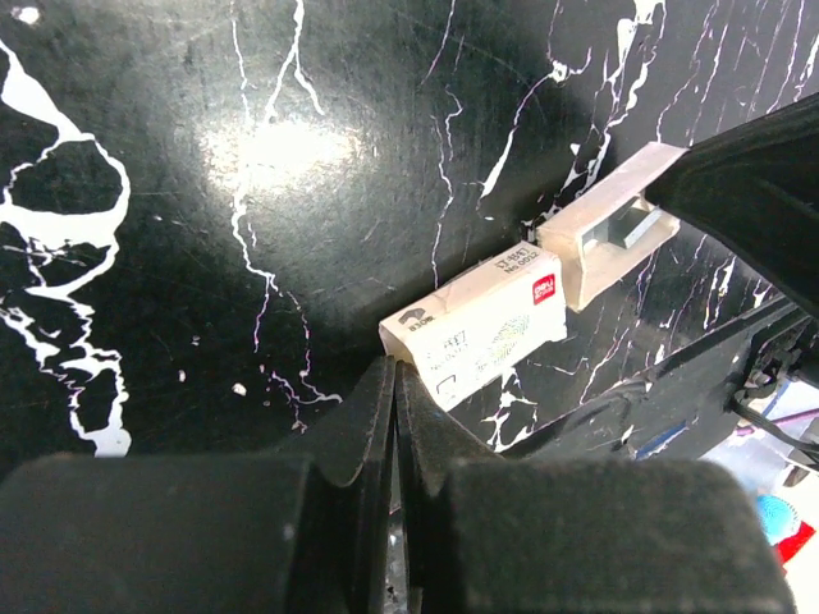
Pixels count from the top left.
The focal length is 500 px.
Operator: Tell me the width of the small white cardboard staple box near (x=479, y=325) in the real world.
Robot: It measures about 31 millimetres.
